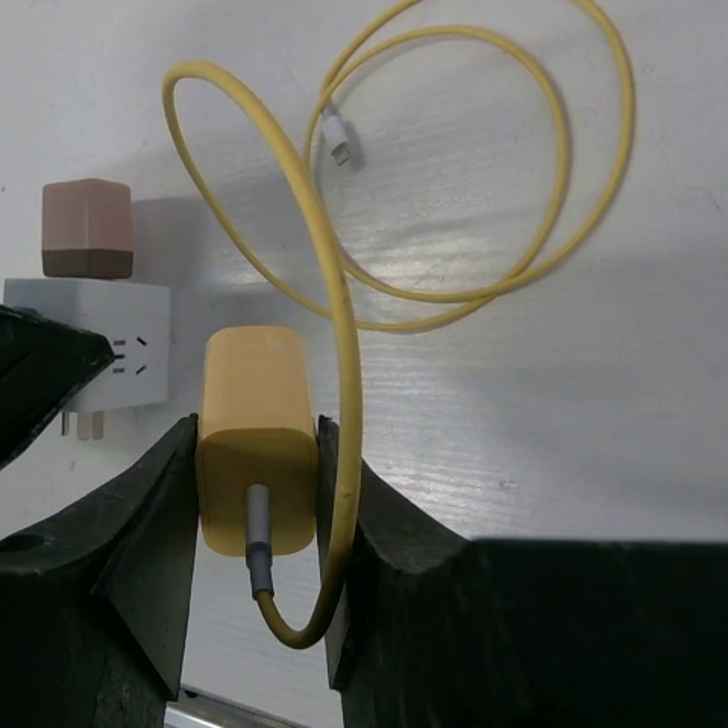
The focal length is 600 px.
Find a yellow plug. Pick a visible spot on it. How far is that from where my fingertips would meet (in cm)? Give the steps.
Where the fingertips would meet: pixel (259, 435), depth ≈ 14.9 cm
Yellow plug: pixel (257, 431), depth ≈ 12.7 cm
Ahead = object depth − fingertip depth = 12.7 − 14.9 = -2.2 cm
Right of the fingertips ≈ 0.0 cm
Down from the fingertips ≈ -0.3 cm
Straight-line distance = √(ahead² + right² + down²) = √((-2.2)² + 0.0² + (-0.3)²) = 2.2 cm
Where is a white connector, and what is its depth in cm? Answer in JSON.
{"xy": [334, 128], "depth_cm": 25.3}
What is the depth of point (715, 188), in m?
0.185
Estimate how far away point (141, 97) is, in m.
0.313
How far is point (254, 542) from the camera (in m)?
0.123
